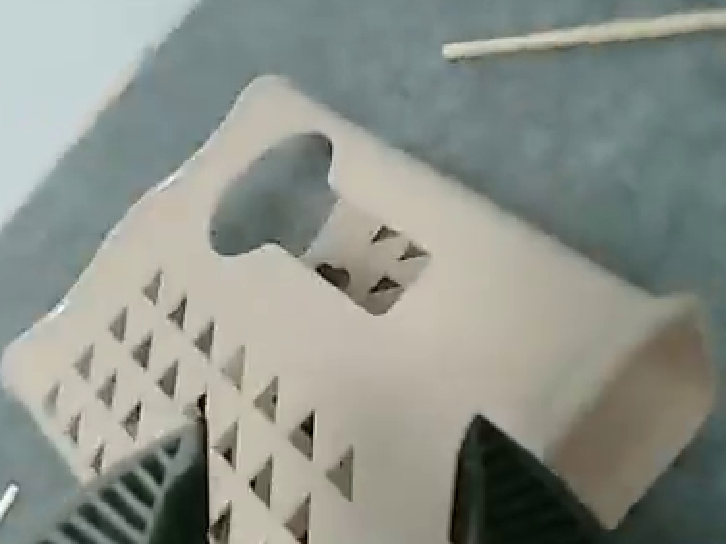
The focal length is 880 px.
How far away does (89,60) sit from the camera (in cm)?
44.9

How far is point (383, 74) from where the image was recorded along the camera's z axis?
325 mm

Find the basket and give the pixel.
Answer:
[435,323]

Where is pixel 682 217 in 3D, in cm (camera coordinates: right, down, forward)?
(9.2, -1.6, 26.8)

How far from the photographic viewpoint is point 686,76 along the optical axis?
0.285 metres

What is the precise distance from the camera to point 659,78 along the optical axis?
28.8 centimetres

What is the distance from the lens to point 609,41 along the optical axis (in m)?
0.297

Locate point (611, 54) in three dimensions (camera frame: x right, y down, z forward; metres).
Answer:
(0.079, -0.070, 0.296)

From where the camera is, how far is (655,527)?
23.7cm

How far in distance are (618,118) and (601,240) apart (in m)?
0.041

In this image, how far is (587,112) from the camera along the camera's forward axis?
29.0 centimetres

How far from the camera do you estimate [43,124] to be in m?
0.450

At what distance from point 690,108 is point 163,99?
23.7 cm
